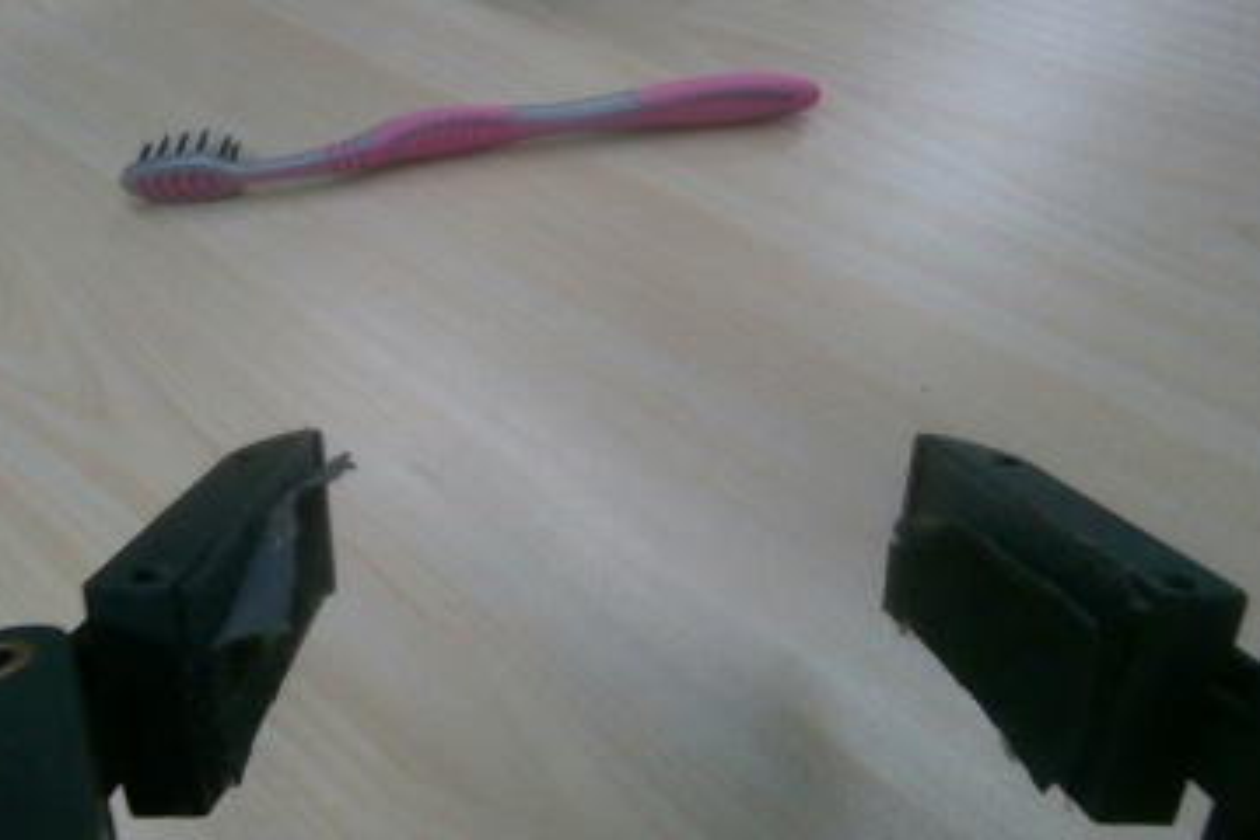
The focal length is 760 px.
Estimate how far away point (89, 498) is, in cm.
16.2
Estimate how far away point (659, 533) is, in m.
0.15
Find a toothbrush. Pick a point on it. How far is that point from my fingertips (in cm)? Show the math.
Where the fingertips would meet: at (601, 464), depth ~ 11.2 cm
Toothbrush: at (190, 169), depth ~ 19.9 cm
Forward = object depth - fingertip depth = 19.9 - 11.2 = 8.7 cm
Right of the fingertips ~ -10.1 cm
Down from the fingertips ~ -7.2 cm
Distance = sqrt(forward**2 + right**2 + down**2) = sqrt(8.7**2 + (-10.1)**2 + (-7.2)**2) = 15.2 cm
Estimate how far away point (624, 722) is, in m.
0.13
